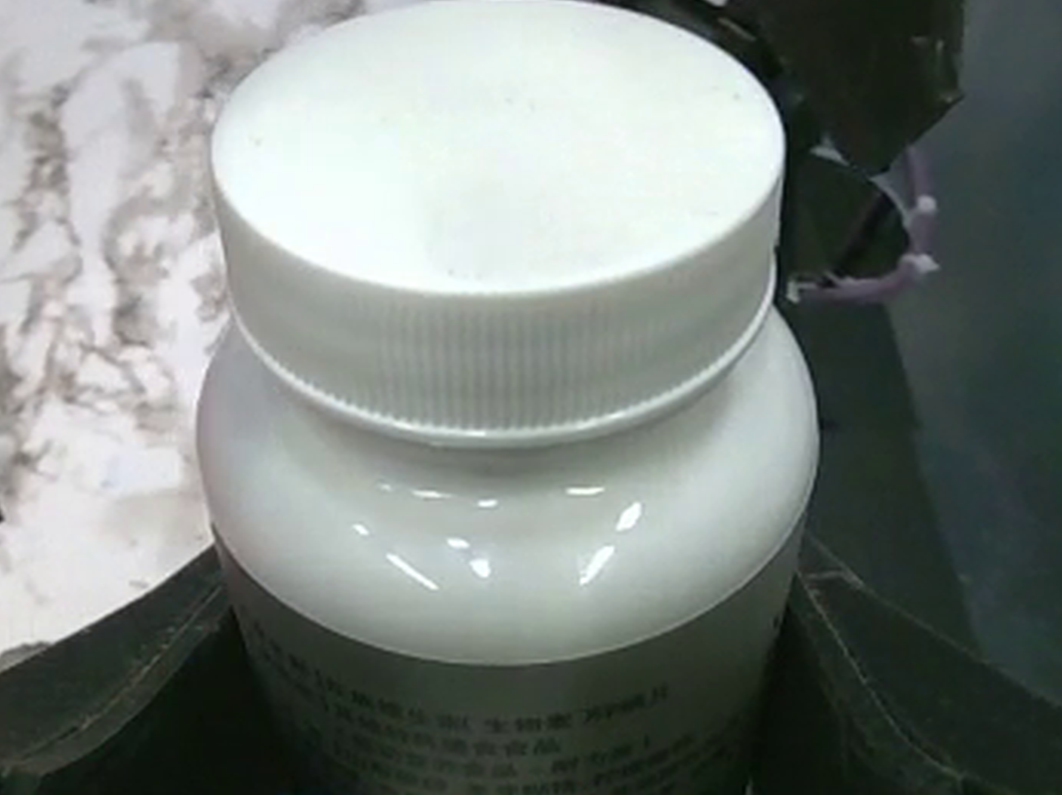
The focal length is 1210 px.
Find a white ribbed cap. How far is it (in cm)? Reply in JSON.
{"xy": [498, 207], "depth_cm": 7.4}
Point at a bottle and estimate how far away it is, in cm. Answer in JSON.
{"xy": [504, 415], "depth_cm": 7.3}
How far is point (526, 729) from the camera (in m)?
0.086
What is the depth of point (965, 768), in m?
0.072
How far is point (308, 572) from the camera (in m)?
0.082
